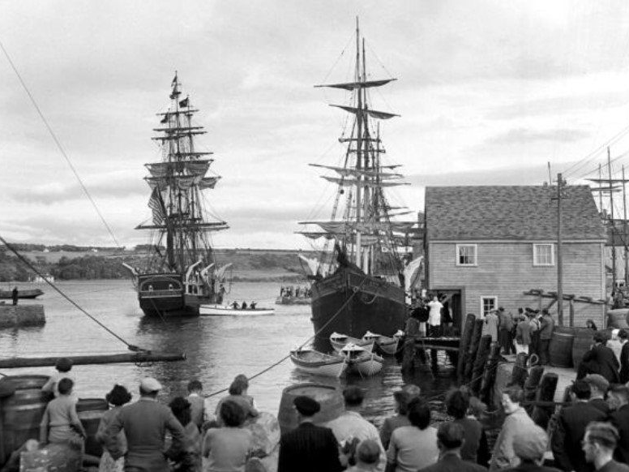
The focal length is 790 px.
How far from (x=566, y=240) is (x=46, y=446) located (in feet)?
110

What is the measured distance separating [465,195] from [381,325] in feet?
38.7

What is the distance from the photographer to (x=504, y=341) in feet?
96.2

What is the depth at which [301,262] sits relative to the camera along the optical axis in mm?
70201

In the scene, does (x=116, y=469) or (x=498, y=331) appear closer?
(x=116, y=469)

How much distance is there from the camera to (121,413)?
818 cm

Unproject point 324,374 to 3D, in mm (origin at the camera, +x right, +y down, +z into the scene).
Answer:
(435, 5919, 33654)

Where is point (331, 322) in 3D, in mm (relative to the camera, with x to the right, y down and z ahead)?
(1144, 5661, 51523)

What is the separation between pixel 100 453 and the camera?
945cm

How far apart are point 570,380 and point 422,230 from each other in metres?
24.6

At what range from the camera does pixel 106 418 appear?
8404 millimetres

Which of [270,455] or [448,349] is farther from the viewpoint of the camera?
[448,349]

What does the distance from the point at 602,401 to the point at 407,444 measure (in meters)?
2.59

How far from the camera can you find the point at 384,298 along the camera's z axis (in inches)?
1969

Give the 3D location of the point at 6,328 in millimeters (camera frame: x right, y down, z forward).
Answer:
(-26607, 7939, 68063)

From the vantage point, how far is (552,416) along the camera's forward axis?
15145 millimetres

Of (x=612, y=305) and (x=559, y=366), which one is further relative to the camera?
(x=612, y=305)

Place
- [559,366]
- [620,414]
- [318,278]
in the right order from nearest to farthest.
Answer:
[620,414]
[559,366]
[318,278]

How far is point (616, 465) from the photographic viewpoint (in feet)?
19.8

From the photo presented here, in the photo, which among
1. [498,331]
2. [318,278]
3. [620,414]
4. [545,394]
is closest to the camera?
[620,414]

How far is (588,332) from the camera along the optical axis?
23.0 meters

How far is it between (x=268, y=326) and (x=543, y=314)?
52851mm

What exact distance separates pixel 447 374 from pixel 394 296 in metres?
15.1
